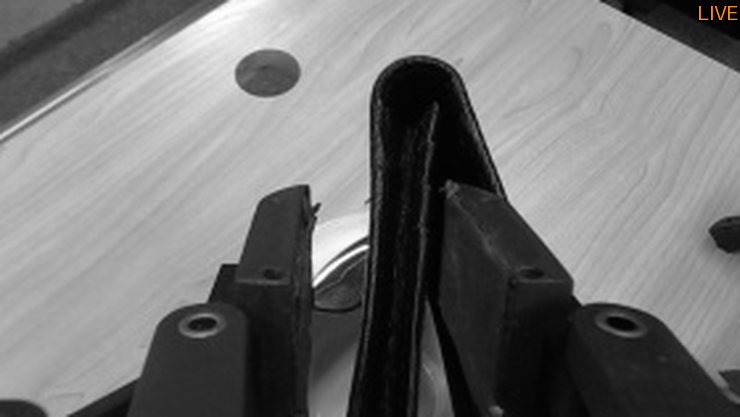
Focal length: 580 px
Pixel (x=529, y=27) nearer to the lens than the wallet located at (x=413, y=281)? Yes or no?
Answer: no
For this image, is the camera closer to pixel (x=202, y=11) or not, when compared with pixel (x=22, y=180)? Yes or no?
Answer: no
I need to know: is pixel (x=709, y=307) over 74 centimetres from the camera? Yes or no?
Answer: no
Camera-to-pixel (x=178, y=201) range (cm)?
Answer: 36.5 centimetres
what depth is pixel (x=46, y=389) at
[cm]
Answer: 30.0 centimetres
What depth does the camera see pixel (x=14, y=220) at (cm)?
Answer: 35.0 centimetres
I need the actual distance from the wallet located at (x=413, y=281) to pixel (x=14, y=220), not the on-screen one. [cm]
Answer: 34.6 centimetres
